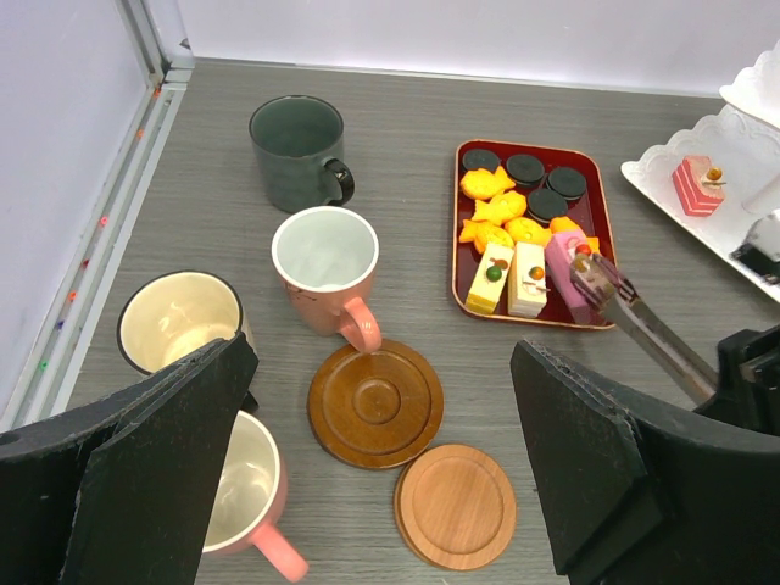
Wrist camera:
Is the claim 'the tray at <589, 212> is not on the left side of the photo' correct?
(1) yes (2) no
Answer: 1
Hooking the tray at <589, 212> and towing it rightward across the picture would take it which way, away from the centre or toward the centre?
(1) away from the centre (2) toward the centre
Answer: 1
